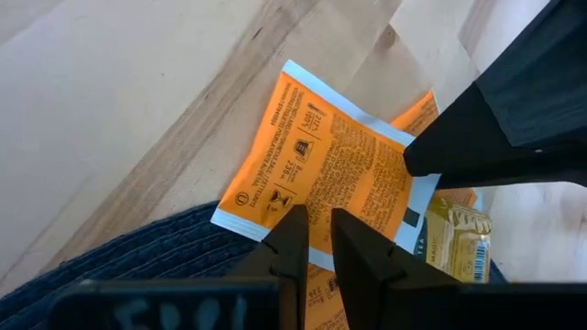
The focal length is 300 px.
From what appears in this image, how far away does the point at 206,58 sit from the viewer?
10.4 centimetres

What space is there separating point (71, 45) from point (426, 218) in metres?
0.15

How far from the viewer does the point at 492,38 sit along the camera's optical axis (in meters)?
0.21

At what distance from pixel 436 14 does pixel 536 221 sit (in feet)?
0.56

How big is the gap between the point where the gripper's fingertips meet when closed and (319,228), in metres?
0.006

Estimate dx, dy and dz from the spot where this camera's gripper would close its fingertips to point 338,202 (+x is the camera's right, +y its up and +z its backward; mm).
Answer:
(7, 6, -7)

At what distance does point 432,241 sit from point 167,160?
122mm

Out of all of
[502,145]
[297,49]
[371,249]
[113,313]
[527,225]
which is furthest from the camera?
[527,225]

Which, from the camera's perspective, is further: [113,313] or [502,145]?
[502,145]

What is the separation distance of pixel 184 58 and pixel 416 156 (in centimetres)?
9.4

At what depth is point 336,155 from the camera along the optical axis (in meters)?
0.12

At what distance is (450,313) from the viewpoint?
0.04 meters

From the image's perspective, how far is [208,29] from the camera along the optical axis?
0.10 m

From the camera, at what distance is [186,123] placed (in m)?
0.10

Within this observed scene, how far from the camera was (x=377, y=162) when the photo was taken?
125 mm

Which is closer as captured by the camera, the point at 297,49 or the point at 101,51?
the point at 101,51

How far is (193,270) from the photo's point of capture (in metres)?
0.10

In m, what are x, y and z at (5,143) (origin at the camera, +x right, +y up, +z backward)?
(-0.075, 0.006, -0.076)

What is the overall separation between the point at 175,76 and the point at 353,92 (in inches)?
3.07

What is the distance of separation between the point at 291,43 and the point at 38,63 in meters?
0.08

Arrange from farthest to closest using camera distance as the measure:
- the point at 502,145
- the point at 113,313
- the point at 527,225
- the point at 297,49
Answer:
the point at 527,225
the point at 297,49
the point at 502,145
the point at 113,313

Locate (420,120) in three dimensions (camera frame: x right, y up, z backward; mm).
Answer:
(65, 25, -156)

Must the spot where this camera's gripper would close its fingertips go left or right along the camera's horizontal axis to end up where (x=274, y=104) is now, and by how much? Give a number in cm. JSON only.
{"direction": "left", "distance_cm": 1.8}

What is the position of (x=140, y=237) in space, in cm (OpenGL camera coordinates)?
(-4.7, -2.1, -8.9)

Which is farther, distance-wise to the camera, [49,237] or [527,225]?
[527,225]

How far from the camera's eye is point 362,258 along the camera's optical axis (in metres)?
0.07

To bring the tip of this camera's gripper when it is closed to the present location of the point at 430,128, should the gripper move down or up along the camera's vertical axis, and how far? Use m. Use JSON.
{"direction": "up", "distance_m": 0.034}
